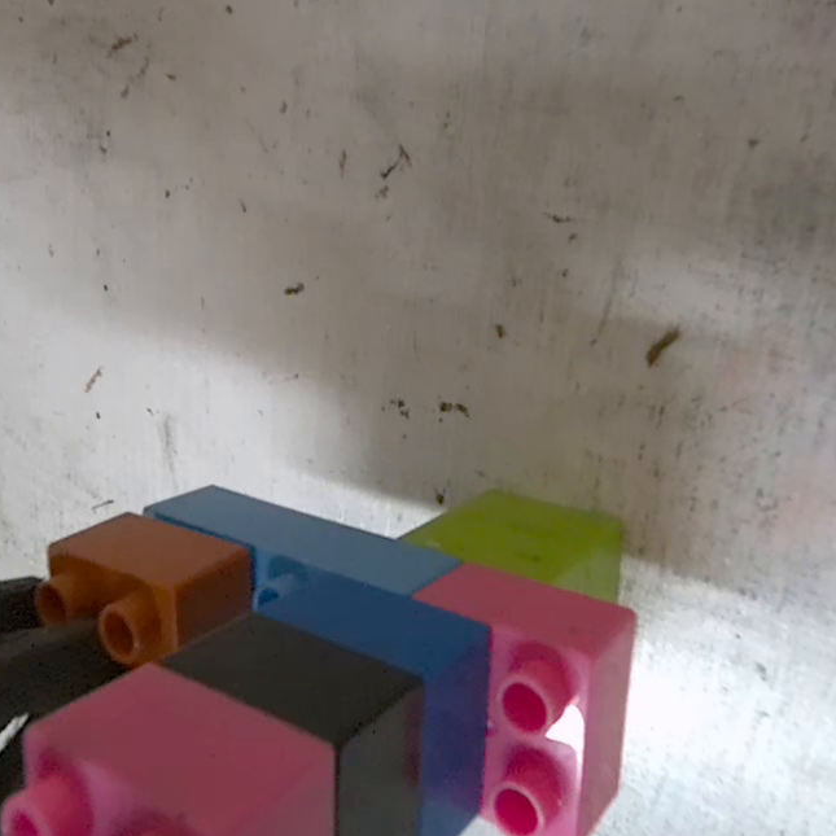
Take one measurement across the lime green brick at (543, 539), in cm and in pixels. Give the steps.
Real size ~ 3.6 cm
Edge pixels: (445, 513), (620, 561)
Size in the image = sqrt((620 - 445)**2 + (561 - 513)**2) = 181 px
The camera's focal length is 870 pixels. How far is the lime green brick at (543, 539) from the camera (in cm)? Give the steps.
Distance from the camera = focal length * real size / size in the image = 870 * 3.6 / 181 = 17.3 cm
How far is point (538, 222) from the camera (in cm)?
17.3
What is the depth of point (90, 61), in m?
0.232
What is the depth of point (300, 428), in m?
0.216
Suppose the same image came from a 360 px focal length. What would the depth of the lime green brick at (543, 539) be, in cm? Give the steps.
Distance from the camera = focal length * real size / size in the image = 360 * 3.6 / 181 = 7.2 cm
